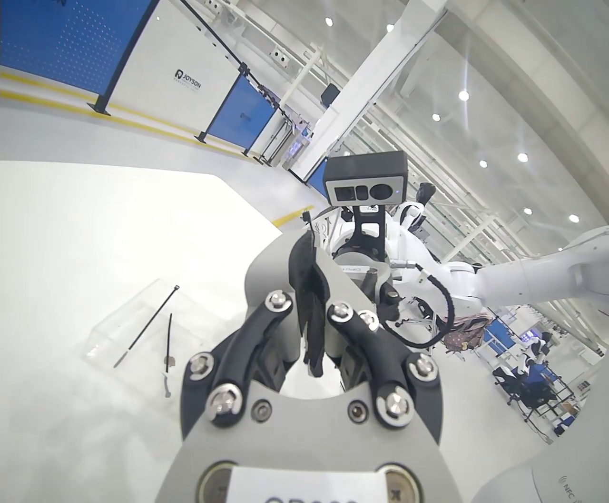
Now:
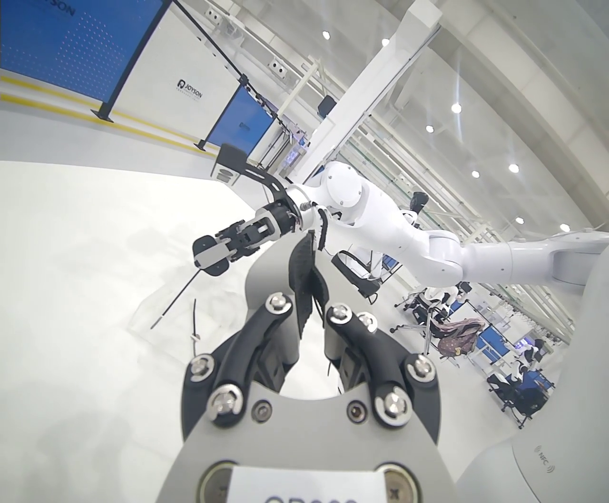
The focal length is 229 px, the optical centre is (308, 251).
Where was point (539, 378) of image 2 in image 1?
[546, 371]
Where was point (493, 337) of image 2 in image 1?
[499, 329]
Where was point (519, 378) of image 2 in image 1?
[526, 371]
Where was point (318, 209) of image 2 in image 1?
moved
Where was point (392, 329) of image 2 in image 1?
[397, 324]
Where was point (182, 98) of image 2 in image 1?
[180, 89]
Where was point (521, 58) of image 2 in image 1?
[531, 43]
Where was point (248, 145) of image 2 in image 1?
[250, 136]
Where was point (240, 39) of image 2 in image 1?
[240, 28]
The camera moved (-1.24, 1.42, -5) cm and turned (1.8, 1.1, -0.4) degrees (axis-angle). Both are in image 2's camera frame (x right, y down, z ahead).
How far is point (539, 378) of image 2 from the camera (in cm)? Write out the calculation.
Match in image 1: (546, 371)
Lens distortion: too large to triangulate
Depth by eye ≈ 364.0 cm
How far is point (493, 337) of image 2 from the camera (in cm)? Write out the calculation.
Match in image 1: (499, 329)
Lens distortion: too large to triangulate
Depth by eye ≈ 425.9 cm
